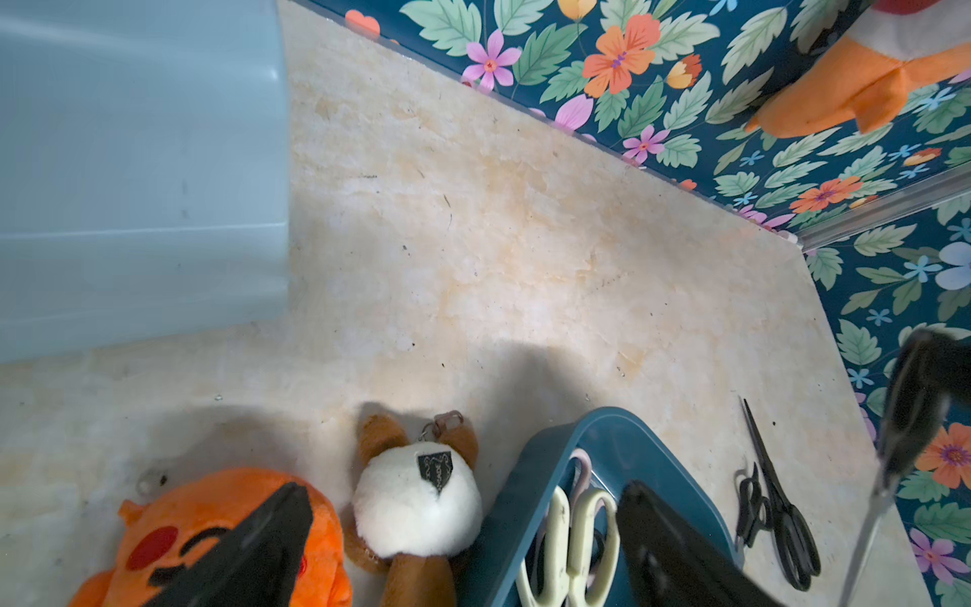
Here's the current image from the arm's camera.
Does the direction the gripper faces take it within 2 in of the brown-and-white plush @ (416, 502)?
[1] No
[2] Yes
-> [1] No
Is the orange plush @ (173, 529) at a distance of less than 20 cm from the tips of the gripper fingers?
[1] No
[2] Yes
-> [2] Yes
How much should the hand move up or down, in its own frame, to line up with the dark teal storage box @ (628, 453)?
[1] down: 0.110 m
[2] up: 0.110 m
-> [1] down: 0.110 m
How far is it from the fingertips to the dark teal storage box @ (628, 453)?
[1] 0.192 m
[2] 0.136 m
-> [1] 0.192 m
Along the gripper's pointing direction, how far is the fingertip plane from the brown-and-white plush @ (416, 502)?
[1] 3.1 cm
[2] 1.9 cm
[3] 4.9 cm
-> [3] 4.9 cm
